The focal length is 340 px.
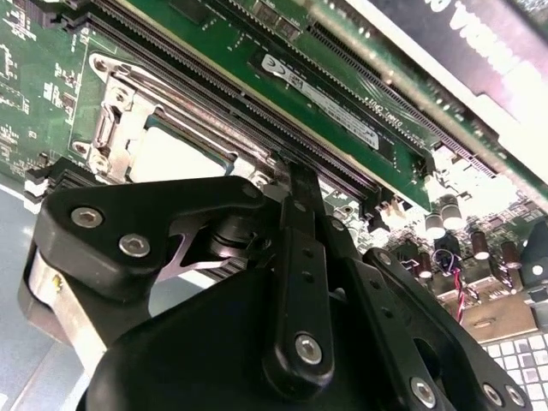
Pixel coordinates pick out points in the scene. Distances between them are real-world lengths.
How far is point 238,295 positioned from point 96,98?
12.2 centimetres

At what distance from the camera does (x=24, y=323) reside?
0.581 ft

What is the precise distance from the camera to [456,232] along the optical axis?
162 millimetres

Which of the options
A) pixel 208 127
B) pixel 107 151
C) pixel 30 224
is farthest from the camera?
pixel 30 224

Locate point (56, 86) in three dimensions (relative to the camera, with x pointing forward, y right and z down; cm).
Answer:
(14.9, -9.6, -5.2)

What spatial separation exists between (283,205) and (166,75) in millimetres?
68

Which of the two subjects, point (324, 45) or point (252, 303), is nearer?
point (252, 303)

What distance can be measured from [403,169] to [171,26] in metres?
0.086

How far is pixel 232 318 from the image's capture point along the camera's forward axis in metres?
0.069

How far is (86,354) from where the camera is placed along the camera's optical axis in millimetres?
67

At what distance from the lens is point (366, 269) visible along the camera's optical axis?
9.5 cm

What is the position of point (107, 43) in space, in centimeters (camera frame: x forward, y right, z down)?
(12.9, -6.3, -6.2)

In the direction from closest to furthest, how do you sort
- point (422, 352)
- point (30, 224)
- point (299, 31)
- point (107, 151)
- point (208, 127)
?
point (422, 352)
point (299, 31)
point (208, 127)
point (107, 151)
point (30, 224)

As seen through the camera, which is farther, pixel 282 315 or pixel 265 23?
pixel 265 23

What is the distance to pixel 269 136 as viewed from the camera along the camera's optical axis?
0.140 meters

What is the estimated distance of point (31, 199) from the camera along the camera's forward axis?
0.186 m

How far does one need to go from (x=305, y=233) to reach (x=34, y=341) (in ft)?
0.542

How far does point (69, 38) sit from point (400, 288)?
0.151 m

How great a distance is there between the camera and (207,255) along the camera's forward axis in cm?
10.8

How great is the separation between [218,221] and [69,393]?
0.144m

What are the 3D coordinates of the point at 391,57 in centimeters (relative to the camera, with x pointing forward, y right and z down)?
(4.6, 1.6, -2.0)

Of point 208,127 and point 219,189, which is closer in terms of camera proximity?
point 219,189

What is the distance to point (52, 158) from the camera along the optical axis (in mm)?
186
